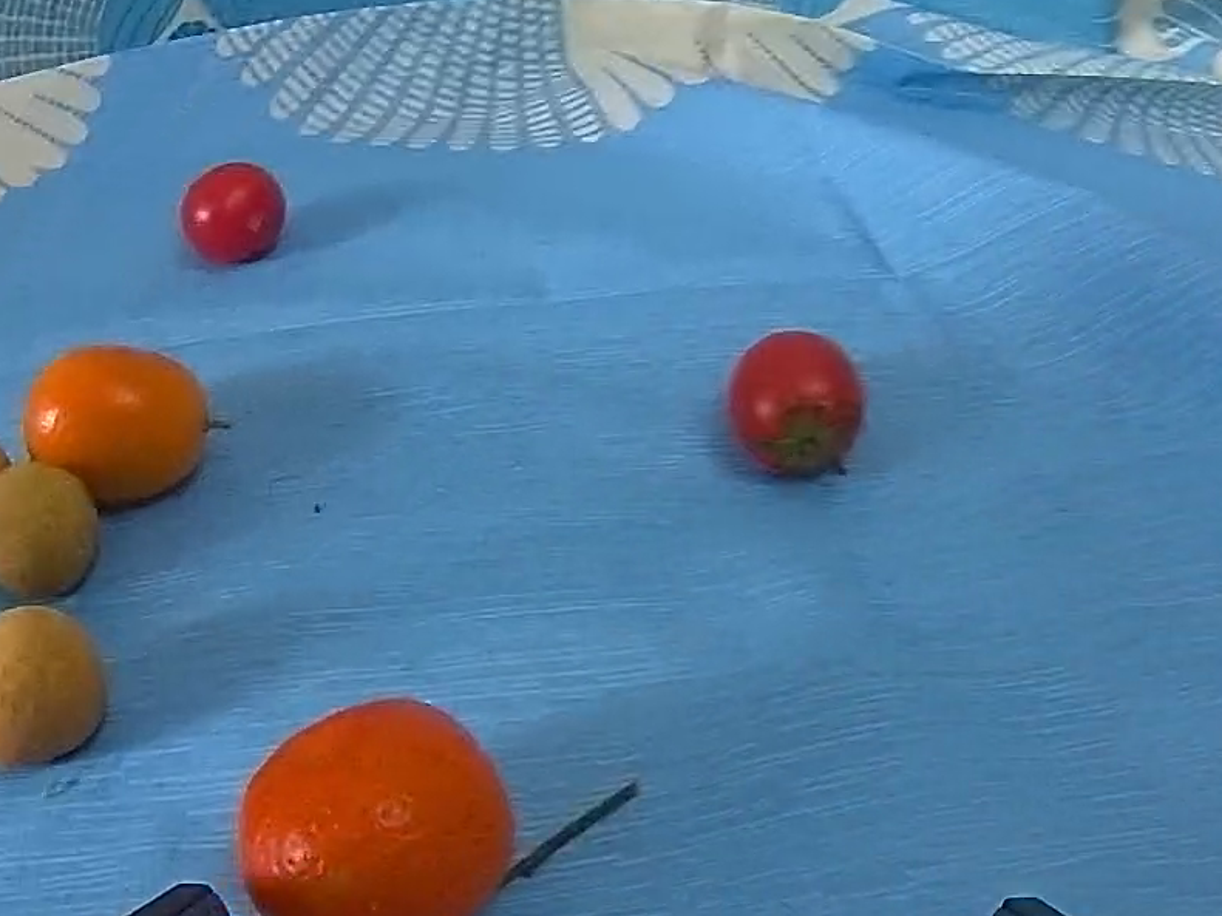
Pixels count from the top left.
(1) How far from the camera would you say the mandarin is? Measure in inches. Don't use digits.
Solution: five inches
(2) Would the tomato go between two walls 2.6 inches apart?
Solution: yes
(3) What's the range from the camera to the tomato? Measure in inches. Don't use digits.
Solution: nine inches
